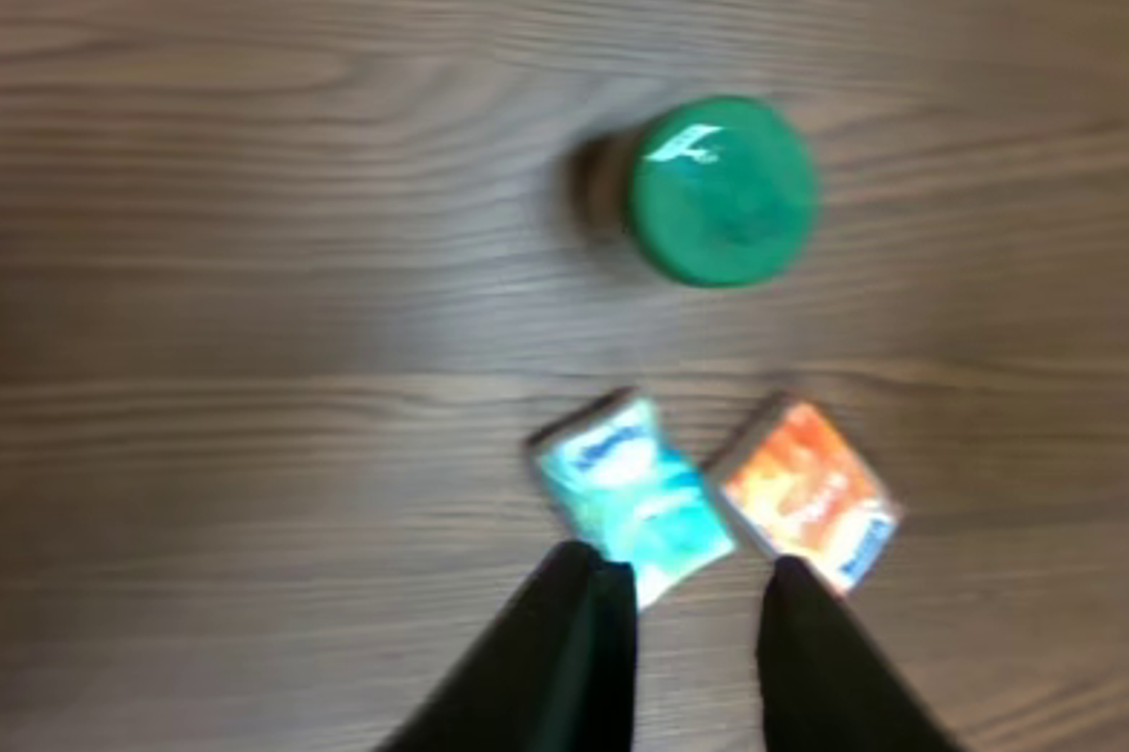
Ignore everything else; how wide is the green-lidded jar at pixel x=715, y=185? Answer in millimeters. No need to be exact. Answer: 70
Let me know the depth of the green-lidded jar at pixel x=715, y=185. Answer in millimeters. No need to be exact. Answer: 314
